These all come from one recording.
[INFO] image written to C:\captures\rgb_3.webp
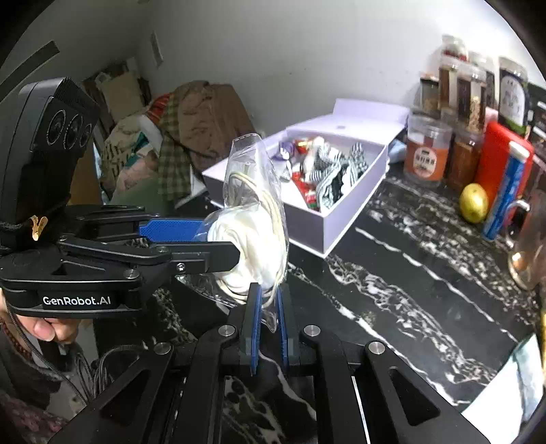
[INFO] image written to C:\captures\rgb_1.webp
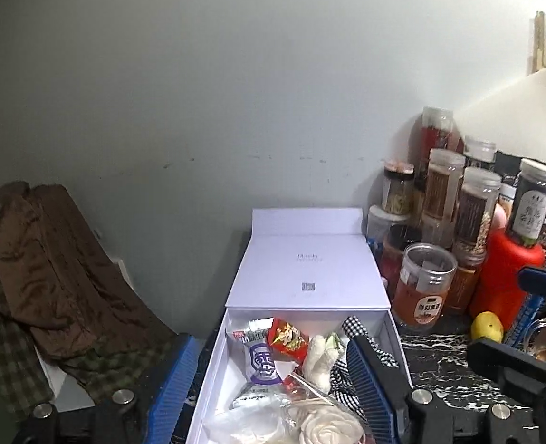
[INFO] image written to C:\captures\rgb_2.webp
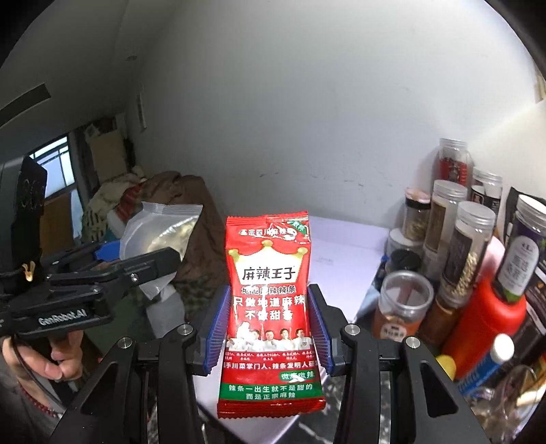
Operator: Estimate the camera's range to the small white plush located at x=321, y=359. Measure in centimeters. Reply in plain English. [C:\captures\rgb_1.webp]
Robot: Around 28.4 cm.
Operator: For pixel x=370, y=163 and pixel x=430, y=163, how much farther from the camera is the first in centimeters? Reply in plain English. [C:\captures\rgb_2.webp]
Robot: Close to 10.2 cm.
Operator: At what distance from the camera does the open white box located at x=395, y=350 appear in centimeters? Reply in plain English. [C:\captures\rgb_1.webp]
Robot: Maybe 30.9 cm.
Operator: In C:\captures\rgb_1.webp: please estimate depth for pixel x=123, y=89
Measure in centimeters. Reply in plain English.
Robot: Depth: 56.8 cm.
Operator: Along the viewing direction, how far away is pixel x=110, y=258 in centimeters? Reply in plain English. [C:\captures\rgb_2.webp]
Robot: About 15.7 cm from the camera.
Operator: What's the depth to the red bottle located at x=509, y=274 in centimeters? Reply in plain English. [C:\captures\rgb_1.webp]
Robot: The depth is 31.6 cm.
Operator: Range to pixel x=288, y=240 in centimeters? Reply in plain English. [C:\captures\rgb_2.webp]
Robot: About 13.8 cm from the camera.
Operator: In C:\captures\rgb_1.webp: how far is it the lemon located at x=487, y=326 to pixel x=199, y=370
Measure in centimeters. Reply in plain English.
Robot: They're about 41.6 cm apart.
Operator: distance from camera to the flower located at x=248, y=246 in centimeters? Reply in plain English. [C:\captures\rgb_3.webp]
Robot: It's 12.3 cm away.
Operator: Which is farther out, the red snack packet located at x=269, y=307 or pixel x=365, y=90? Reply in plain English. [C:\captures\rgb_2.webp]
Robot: Pixel x=365, y=90 is further away.
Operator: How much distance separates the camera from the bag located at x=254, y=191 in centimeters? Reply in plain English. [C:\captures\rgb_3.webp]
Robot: Close to 13.4 cm.
